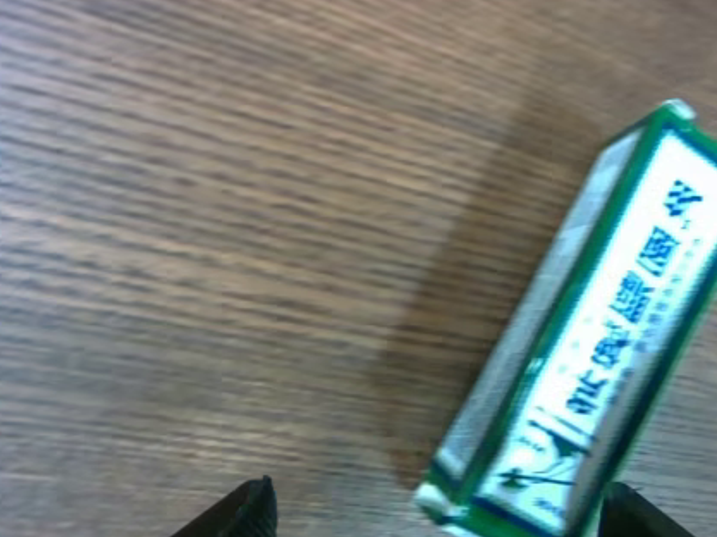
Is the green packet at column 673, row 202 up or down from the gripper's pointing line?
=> up
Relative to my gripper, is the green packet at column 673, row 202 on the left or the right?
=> right
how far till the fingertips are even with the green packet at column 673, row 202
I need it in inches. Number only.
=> 1.7
